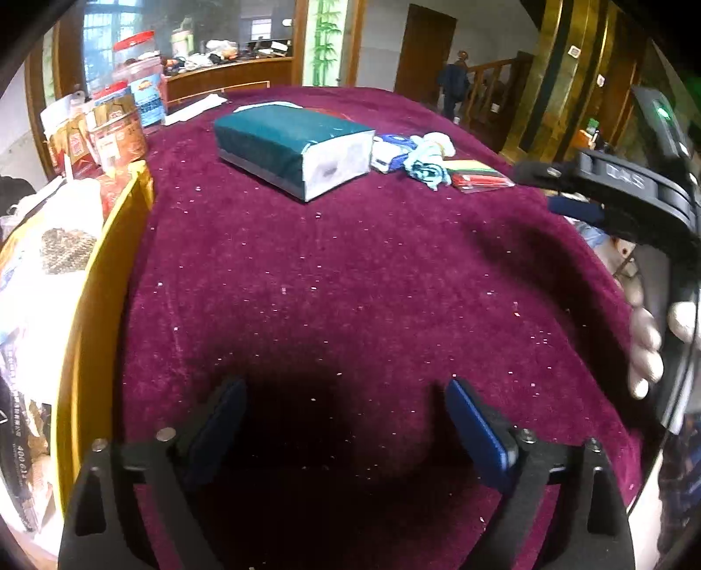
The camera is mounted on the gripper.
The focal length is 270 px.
Let me know the depth of the point at x=256, y=92. Measure in inches. No need to be exact.
=> 19
how far is it the point at x=471, y=176 to the point at x=292, y=228
Measure in inches. No need to be exact.
=> 8
What's the distance from my viewpoint to the point at x=207, y=500? Measure in inches. No need to be exact.
=> 3
distance from camera to the point at x=471, y=176? Measure in inches. No need to be exact.
=> 10
What depth does the camera see the point at x=292, y=228 at? Measure in inches. No need to be exact.
=> 7
Work out how far the point at x=430, y=406 is from the camera's viewpoint. Measure in inches. No need to be exact.
=> 5
how far past the point at x=502, y=100 is the point at x=396, y=84, depth-wise
Measure in inches. No need to be exact.
=> 48
